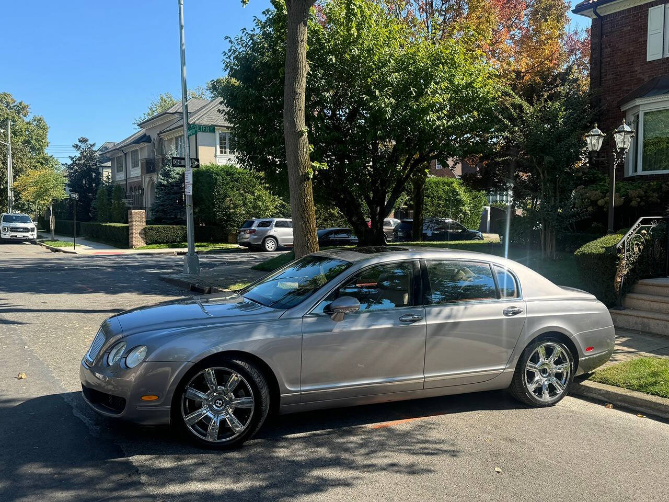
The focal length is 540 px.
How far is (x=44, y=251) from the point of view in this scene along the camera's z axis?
27.7m

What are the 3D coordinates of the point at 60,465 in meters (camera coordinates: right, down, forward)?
(-1.90, 1.49, 3.76)

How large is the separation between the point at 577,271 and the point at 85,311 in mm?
9158

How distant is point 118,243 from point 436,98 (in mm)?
22944

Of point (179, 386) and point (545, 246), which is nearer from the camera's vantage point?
point (179, 386)

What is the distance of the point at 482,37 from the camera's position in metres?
18.4

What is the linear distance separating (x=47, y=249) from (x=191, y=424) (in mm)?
28684

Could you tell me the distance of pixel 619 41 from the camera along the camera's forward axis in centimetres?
1617

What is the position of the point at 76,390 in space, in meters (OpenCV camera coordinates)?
(-2.57, 1.39, 5.40)

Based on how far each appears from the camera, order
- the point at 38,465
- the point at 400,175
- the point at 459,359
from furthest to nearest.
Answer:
the point at 400,175
the point at 459,359
the point at 38,465

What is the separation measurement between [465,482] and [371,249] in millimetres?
2439

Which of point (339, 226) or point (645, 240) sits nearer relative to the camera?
point (645, 240)

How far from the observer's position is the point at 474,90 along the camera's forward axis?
14930 mm

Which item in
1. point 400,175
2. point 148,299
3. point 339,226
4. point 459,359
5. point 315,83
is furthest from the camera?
point 339,226

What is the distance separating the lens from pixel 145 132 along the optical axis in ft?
155

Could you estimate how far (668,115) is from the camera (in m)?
14.6

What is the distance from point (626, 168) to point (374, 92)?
780cm

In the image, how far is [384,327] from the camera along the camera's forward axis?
4582 millimetres

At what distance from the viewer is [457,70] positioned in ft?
49.3

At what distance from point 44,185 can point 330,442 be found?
40.9 meters

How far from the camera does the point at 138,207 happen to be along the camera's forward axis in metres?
47.2

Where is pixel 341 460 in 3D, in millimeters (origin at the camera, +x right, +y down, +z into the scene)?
(52, 1542, 3979)

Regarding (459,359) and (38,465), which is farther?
(459,359)
